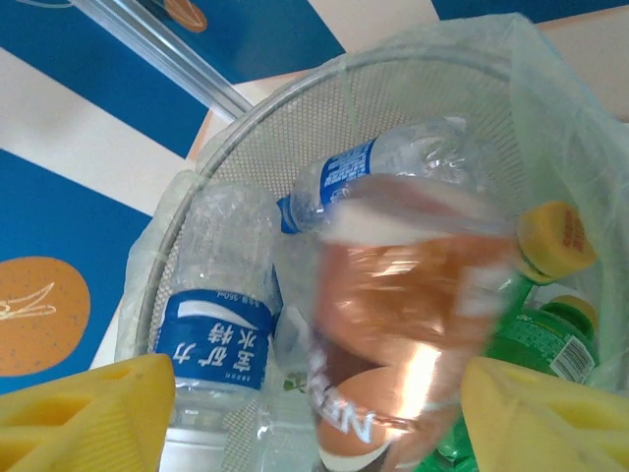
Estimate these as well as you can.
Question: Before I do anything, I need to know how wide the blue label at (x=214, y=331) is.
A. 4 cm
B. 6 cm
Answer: B.

